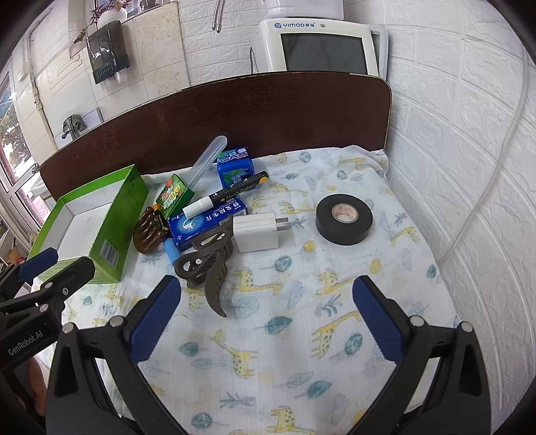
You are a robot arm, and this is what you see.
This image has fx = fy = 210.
### A guess about which side of the black tape roll the white plug charger is on turned out correct. Which side was guessed, left or right?
left

### After rotating the frame by 180°, which direction from the white plug charger, right or left, would you look to find the black tape roll?
left

